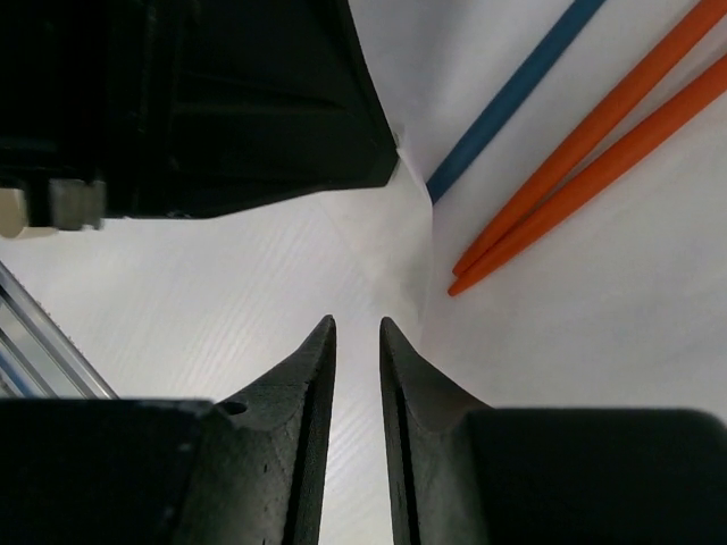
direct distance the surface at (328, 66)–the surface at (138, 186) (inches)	2
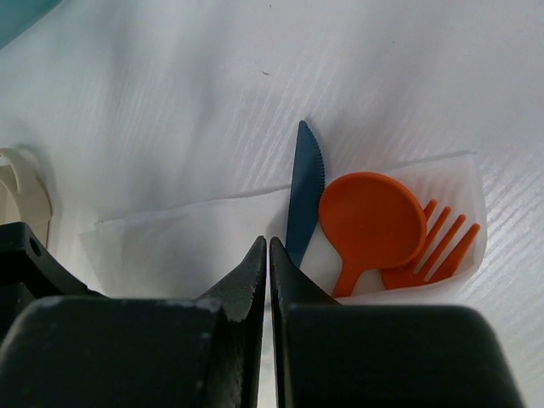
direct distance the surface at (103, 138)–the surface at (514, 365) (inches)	9
